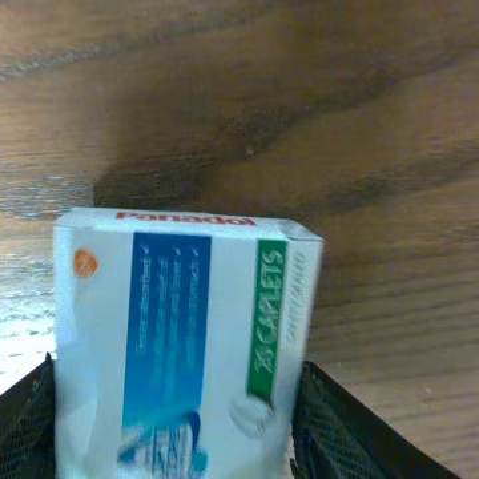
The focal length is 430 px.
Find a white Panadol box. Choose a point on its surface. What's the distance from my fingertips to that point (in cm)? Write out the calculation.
Where the fingertips would meet: at (176, 396), depth ≈ 9.5 cm
White Panadol box: at (185, 285), depth ≈ 7.5 cm
Ahead = object depth - fingertip depth = 7.5 - 9.5 = -2.0 cm
Right of the fingertips ≈ 0.2 cm
Down from the fingertips ≈ -2.7 cm
Distance = sqrt(ahead^2 + right^2 + down^2) = sqrt((-2.0)^2 + 0.2^2 + (-2.7)^2) = 3.4 cm
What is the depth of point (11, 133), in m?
0.107
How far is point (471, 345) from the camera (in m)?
0.114
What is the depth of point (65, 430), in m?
0.078
